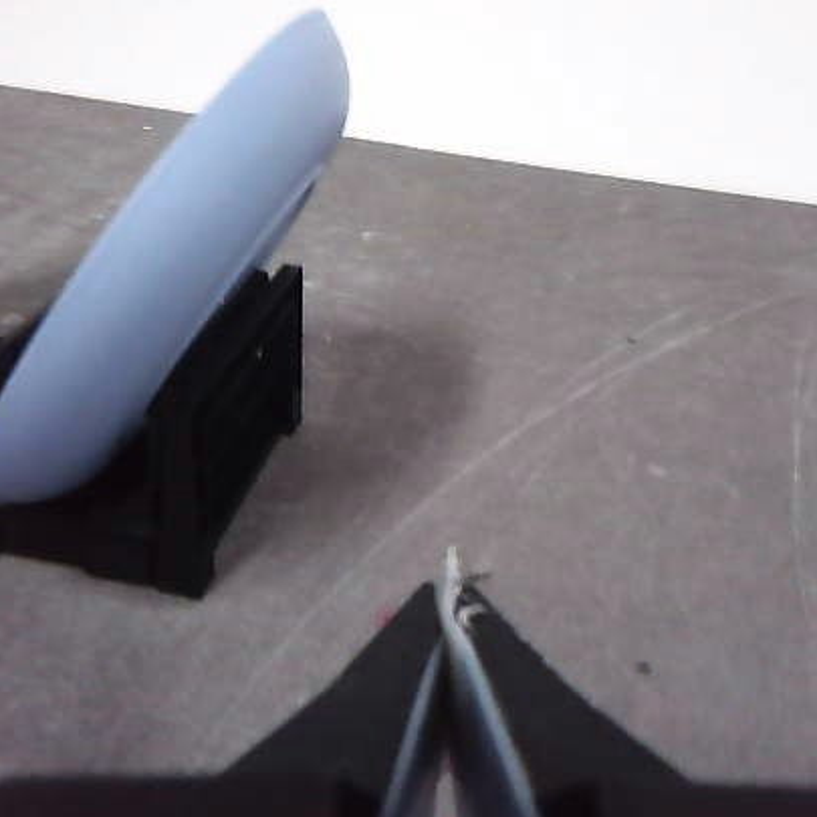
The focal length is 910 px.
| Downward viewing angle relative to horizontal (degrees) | 33 |
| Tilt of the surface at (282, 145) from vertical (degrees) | 5 |
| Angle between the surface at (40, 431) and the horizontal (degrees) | 71 |
